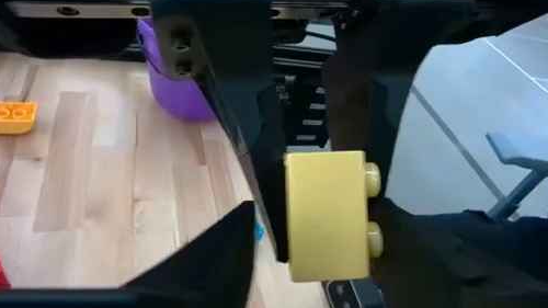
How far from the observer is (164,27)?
0.294 feet

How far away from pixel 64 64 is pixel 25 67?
4.7cm

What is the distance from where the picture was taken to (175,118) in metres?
0.494

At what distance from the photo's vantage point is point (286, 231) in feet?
0.345

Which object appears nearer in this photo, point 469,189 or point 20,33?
point 20,33

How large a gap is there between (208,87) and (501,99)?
2863mm

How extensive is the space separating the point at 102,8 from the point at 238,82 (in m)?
0.043

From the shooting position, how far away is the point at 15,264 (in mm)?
311

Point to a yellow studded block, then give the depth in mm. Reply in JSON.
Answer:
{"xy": [326, 213], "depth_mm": 93}

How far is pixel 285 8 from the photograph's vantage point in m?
0.109

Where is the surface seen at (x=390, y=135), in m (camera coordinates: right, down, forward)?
(0.038, -0.006, 0.115)

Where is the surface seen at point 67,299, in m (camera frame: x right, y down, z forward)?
(-0.021, 0.015, 0.035)

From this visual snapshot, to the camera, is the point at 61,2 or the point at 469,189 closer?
the point at 61,2

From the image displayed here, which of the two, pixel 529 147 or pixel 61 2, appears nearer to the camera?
pixel 61 2

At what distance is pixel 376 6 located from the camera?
0.107 m

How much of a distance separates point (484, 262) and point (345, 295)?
29.6cm

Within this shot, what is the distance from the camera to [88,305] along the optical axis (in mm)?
35

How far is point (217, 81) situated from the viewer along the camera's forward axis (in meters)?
0.096
